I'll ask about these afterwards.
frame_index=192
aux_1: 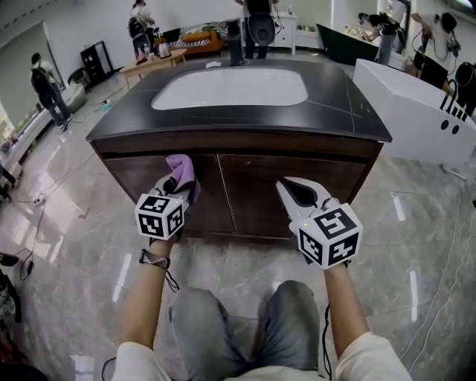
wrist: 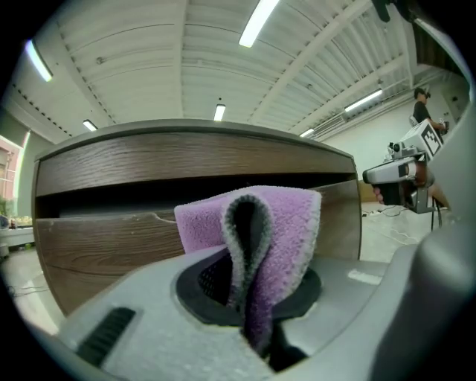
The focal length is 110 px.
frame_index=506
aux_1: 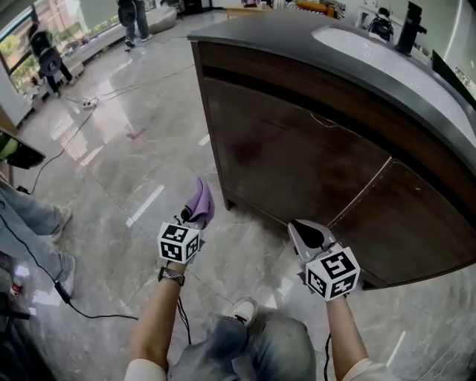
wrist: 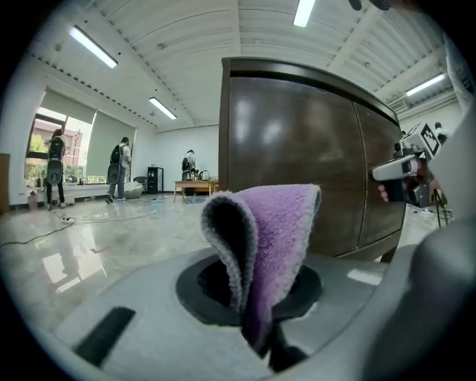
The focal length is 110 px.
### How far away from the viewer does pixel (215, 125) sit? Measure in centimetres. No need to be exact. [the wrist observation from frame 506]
411

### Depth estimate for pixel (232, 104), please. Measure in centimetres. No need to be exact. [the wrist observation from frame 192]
243

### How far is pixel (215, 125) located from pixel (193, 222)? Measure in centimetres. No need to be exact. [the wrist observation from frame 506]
414

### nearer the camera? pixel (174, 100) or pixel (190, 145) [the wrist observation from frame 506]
pixel (174, 100)

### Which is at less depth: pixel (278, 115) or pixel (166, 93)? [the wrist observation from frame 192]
pixel (166, 93)

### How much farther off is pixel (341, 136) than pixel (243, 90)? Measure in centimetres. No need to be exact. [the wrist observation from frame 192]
108

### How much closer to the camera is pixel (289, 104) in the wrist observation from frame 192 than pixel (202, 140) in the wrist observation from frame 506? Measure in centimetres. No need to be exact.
161

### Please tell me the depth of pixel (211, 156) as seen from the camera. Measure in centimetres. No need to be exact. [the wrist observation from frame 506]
419

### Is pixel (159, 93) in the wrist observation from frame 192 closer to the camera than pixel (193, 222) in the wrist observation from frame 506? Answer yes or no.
no

